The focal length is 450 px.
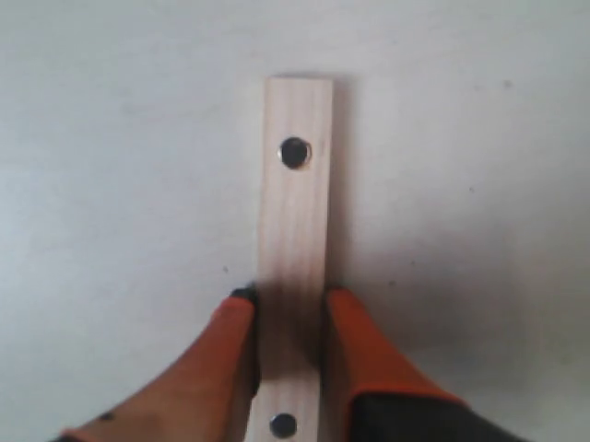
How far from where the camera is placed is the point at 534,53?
0.355ft

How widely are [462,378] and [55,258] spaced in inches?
4.44

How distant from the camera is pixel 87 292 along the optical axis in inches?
4.73

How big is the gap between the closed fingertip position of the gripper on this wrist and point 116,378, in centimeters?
5.1

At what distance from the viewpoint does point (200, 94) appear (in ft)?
0.361

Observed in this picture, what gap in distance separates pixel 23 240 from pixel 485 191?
0.387ft

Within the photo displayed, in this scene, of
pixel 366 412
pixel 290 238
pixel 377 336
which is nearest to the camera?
pixel 366 412

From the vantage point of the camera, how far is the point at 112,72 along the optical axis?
0.357ft

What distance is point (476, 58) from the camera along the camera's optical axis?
0.108 m

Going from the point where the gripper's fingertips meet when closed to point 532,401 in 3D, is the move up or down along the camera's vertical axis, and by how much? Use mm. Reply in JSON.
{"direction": "down", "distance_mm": 23}

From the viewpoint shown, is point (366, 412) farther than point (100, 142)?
No

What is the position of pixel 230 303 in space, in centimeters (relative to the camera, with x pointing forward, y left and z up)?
(10.4, 1.5, -2.3)

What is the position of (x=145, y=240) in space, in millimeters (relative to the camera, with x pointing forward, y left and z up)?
(117, 38, -10)

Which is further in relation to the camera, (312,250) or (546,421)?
(546,421)

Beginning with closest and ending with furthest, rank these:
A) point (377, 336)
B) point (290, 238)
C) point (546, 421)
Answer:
point (377, 336), point (290, 238), point (546, 421)

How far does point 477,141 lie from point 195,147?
0.069 meters

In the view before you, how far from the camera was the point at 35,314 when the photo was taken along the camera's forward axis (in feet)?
0.398

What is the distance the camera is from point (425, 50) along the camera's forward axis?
10.8 centimetres

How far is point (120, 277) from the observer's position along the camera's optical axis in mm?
119

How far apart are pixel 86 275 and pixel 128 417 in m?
0.070

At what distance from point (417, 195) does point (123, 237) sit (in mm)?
76

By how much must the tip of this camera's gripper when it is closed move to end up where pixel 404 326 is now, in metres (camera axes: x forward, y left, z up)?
(0.002, -0.030, -0.001)

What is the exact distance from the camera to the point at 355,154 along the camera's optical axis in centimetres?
11.3

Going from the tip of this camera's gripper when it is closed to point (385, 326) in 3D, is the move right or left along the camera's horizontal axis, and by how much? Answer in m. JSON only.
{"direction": "right", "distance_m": 0.025}

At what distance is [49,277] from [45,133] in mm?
37

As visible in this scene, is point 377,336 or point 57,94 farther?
point 57,94

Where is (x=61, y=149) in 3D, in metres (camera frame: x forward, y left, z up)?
(0.113, 0.057, 0.013)
